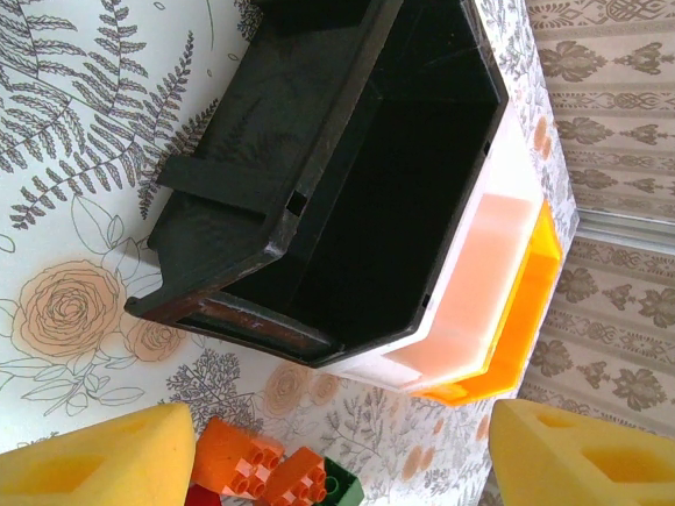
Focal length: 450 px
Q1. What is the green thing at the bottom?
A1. It is a green plastic toy building brick.

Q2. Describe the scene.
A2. Three open plastic bins, one black, one white and one orange-yellow, sit in a row on a surface with a floral and fern print. A few toy bricks lie near the yellow gripper fingers at the bottom. Patterned beige wallpaper or fabric is visible on the right.

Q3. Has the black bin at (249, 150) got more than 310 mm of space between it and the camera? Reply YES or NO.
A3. NO

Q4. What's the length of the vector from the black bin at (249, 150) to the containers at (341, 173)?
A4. About 109 mm

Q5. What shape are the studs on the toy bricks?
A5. The studs on the toy bricks are round.

